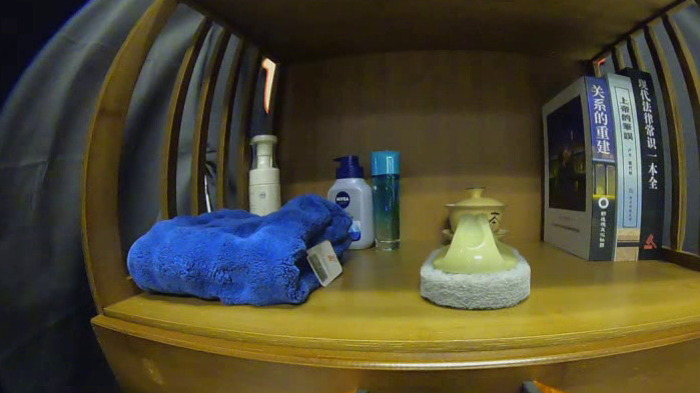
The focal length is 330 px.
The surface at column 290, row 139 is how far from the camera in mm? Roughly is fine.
The camera is 549 millimetres from the surface at column 290, row 139.
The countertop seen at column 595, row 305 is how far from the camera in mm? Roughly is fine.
The camera is 150 millimetres from the countertop seen at column 595, row 305.
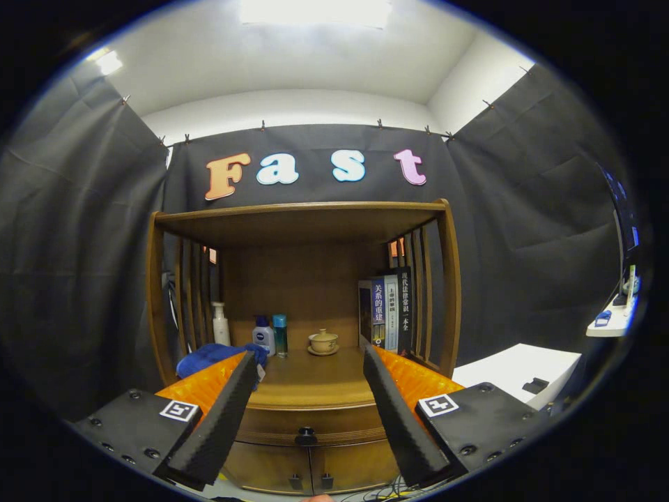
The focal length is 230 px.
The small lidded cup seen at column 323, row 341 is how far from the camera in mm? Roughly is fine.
The camera is 574 millimetres from the small lidded cup seen at column 323, row 341.
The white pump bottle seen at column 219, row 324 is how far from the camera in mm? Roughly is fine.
The camera is 541 millimetres from the white pump bottle seen at column 219, row 324.
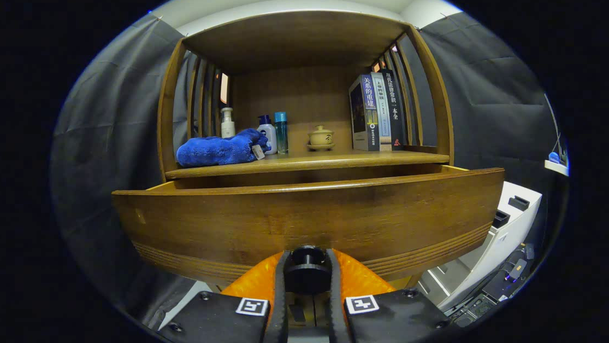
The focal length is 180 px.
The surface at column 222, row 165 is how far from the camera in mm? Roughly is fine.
The camera is 303 millimetres from the surface at column 222, row 165.
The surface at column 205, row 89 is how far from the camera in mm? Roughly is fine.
The camera is 403 millimetres from the surface at column 205, row 89.
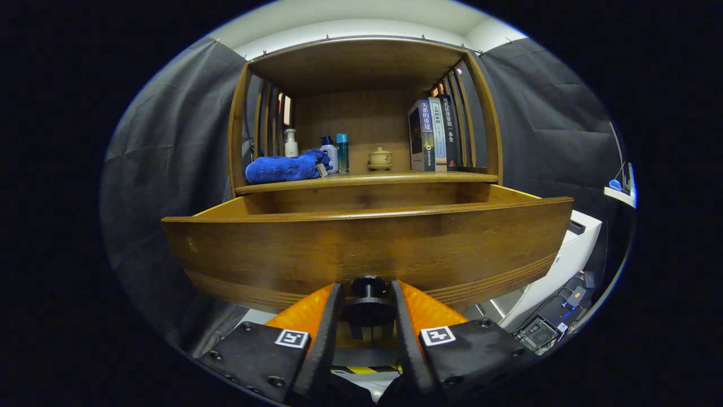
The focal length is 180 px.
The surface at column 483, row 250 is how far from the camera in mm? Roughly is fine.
The camera is 135 millimetres from the surface at column 483, row 250.
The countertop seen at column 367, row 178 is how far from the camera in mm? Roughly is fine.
The camera is 311 millimetres from the countertop seen at column 367, row 178.
